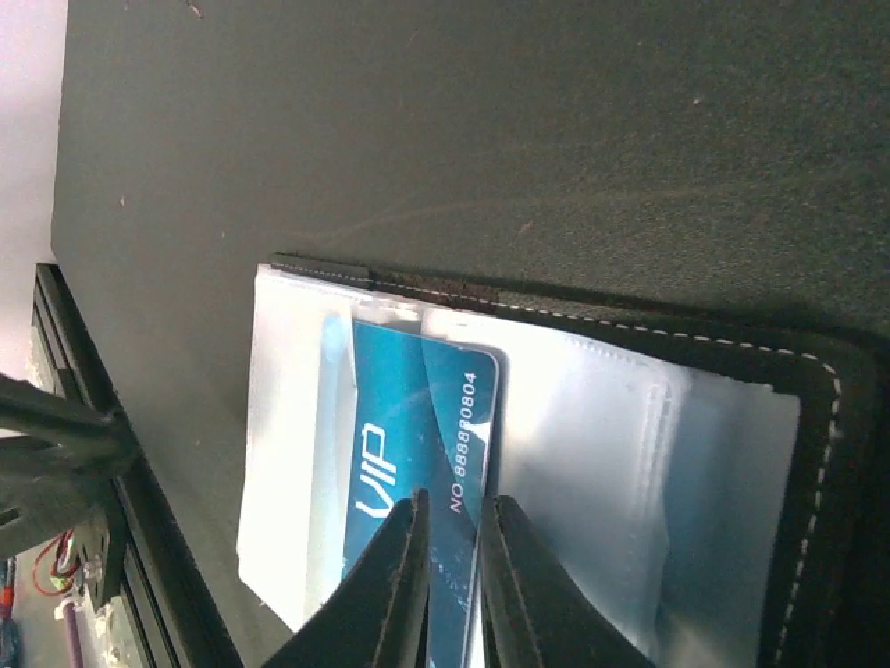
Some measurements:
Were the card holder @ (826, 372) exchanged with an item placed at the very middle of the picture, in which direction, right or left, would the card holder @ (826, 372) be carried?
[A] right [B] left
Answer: B
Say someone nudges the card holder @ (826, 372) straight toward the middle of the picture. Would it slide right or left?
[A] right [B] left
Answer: B
